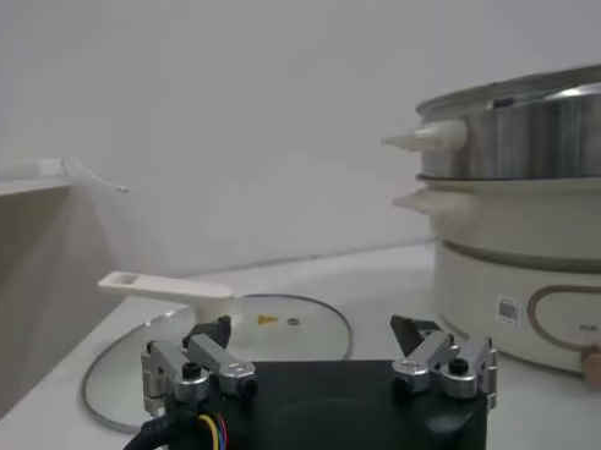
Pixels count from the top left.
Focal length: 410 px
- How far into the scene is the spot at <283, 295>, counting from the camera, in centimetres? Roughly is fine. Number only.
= 58
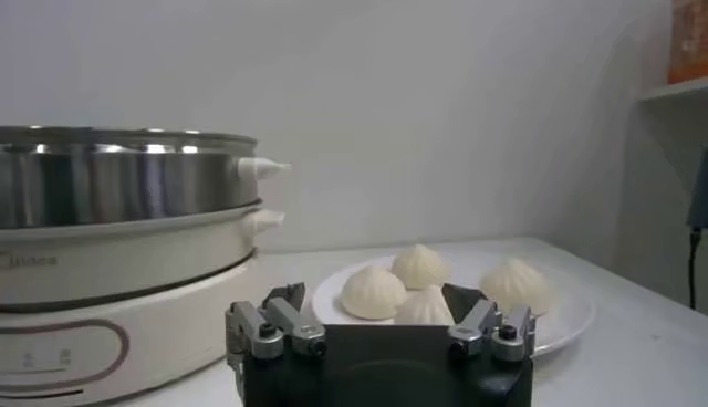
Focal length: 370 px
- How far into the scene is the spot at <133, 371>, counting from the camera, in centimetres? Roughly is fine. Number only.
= 28
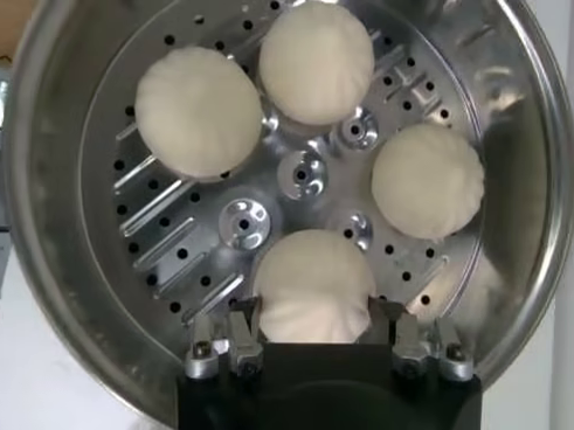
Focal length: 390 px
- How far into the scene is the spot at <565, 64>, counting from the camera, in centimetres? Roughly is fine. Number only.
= 47
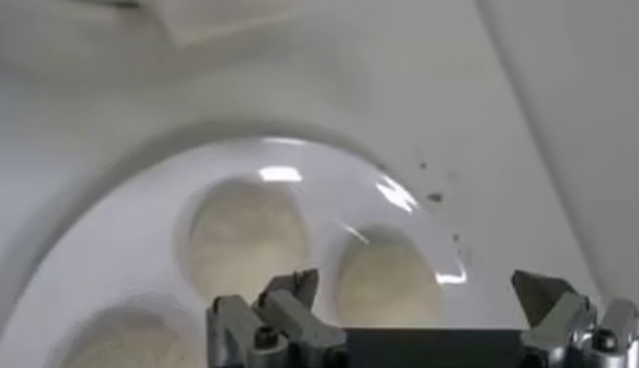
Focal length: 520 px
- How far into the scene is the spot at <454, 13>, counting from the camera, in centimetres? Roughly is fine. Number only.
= 46
